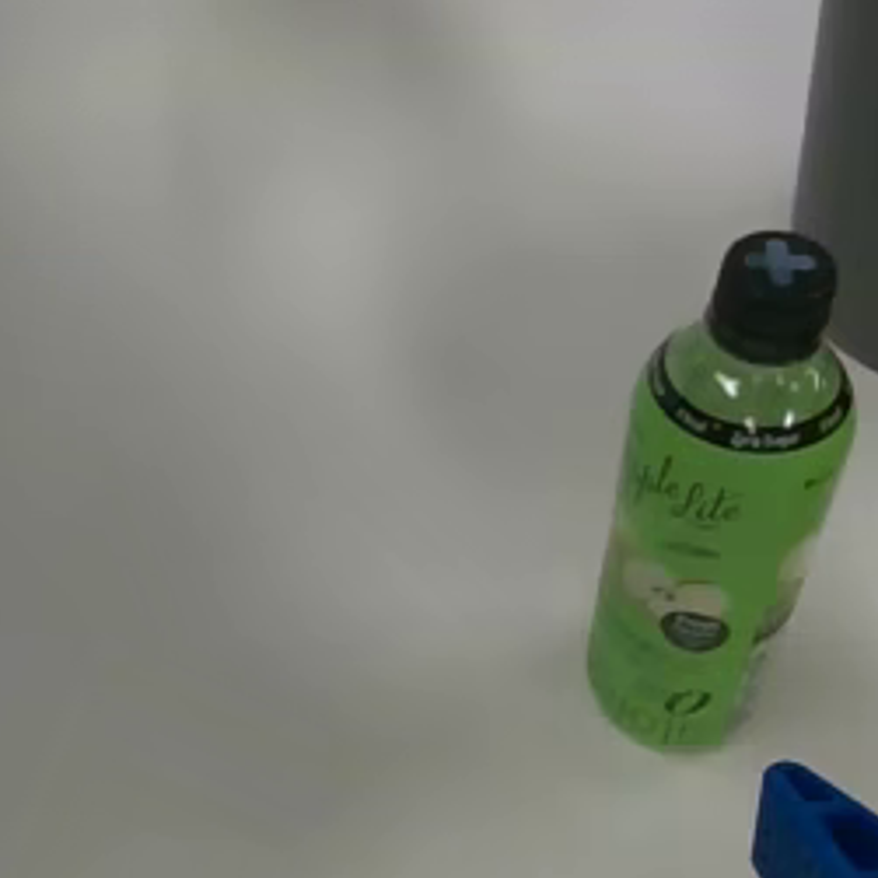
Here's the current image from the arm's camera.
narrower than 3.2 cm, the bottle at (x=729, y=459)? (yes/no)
no

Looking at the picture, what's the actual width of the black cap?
~3.0 cm

